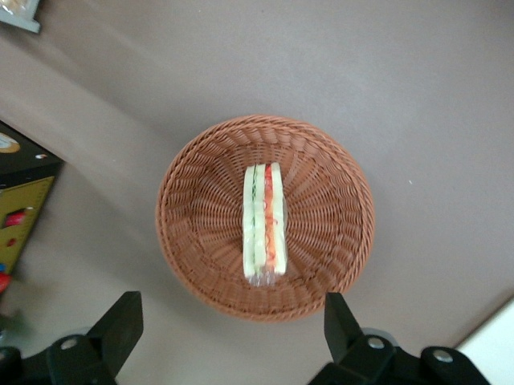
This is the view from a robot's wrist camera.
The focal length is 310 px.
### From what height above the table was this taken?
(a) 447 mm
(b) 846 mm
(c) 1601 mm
(a) 447 mm

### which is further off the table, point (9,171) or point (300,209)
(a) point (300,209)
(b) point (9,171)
(b) point (9,171)

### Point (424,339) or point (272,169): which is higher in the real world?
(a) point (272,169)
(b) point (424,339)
(a) point (272,169)

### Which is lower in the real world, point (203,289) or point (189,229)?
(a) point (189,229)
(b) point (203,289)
(a) point (189,229)

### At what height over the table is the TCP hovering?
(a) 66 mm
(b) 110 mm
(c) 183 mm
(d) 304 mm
(d) 304 mm

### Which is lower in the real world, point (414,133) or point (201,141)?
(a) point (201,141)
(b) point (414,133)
(b) point (414,133)

